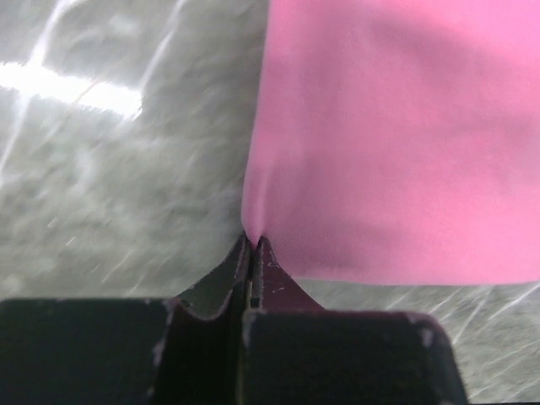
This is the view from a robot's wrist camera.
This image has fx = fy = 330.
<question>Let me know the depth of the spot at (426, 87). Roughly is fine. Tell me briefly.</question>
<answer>12 centimetres from the camera.</answer>
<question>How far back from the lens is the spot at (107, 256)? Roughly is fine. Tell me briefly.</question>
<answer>I'd estimate 14 centimetres.</answer>
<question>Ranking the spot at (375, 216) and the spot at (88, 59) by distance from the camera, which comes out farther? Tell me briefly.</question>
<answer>The spot at (375, 216) is farther.</answer>
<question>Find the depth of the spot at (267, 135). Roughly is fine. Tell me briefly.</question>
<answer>Somewhere near 13 centimetres.</answer>
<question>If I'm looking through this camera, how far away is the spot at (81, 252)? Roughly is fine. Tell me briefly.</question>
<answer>Looks like 14 centimetres.</answer>
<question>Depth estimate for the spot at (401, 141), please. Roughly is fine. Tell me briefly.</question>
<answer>The depth is 13 centimetres.</answer>
